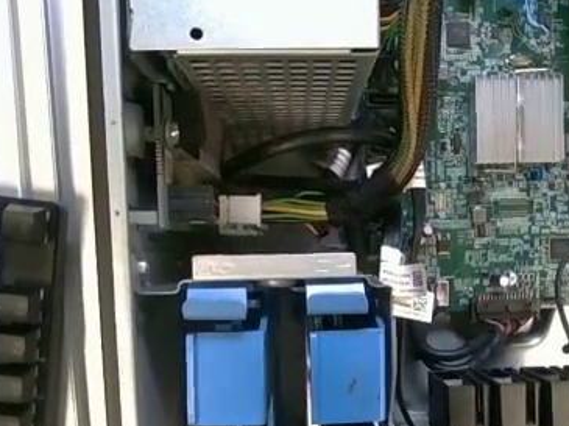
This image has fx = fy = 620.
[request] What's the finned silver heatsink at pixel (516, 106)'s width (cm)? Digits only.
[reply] 4.3
